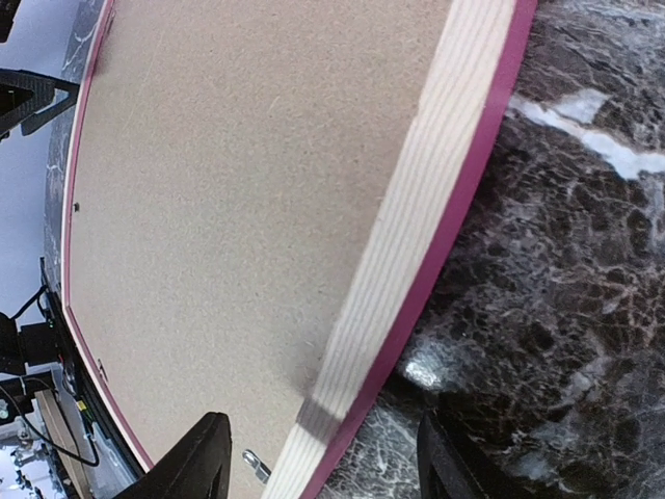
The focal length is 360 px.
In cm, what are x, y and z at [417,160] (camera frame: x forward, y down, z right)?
(7.6, -2.0, 2.1)

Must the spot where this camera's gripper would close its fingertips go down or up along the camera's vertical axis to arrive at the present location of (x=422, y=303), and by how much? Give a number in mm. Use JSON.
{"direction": "up", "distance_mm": 38}

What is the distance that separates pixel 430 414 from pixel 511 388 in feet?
0.08

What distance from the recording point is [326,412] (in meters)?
0.10

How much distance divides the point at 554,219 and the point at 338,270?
60 millimetres

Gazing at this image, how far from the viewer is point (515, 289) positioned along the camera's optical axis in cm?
7.9

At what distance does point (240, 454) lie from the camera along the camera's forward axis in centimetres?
14.0

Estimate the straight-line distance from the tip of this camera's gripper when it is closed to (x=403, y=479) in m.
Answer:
0.04

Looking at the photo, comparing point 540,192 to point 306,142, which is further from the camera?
point 306,142

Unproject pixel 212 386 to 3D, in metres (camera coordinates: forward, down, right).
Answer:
(0.146, 0.061, -0.049)

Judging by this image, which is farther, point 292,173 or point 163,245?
point 163,245

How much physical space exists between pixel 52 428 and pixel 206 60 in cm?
119.8

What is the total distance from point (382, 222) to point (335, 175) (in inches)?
1.01

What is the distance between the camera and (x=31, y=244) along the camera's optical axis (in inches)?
20.24

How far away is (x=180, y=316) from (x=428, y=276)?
121 millimetres

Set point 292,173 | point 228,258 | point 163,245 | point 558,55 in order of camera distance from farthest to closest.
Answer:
1. point 163,245
2. point 228,258
3. point 292,173
4. point 558,55

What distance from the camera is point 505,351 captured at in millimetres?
81

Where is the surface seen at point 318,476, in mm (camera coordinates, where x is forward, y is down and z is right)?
(110, 81, -2)

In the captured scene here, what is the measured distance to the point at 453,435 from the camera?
0.08 m

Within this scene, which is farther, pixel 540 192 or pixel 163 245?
pixel 163 245

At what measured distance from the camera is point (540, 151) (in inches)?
2.86

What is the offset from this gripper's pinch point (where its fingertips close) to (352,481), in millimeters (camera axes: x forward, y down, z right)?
(21, 36, 11)

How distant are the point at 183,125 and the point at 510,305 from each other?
149 millimetres

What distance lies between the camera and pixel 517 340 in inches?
3.12

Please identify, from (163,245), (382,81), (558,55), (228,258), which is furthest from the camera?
(163,245)

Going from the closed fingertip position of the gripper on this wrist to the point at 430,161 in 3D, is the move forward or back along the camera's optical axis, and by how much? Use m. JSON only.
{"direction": "back", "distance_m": 0.019}

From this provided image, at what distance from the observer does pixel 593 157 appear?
0.07m
